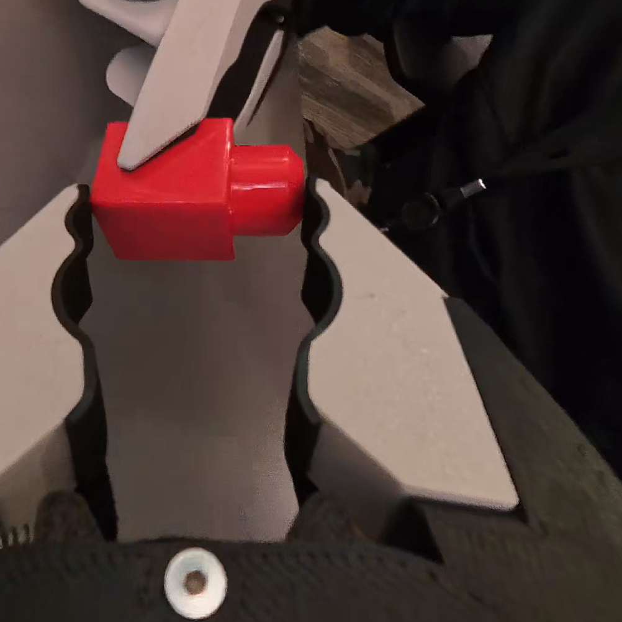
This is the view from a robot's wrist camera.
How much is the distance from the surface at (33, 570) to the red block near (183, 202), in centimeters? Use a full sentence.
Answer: The direct distance between the surface at (33, 570) and the red block near (183, 202) works out to 9.0 cm.
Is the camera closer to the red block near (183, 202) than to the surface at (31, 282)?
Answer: no
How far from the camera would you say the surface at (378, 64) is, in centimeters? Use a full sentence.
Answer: The distance from the camera to the surface at (378, 64) is 210.6 cm.
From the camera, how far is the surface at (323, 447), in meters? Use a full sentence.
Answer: The camera is separated from the surface at (323, 447) by 0.075 m.
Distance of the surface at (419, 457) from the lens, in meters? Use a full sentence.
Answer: In this image, the depth of the surface at (419, 457) is roughly 0.073 m.
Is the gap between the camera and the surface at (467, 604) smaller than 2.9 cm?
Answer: no
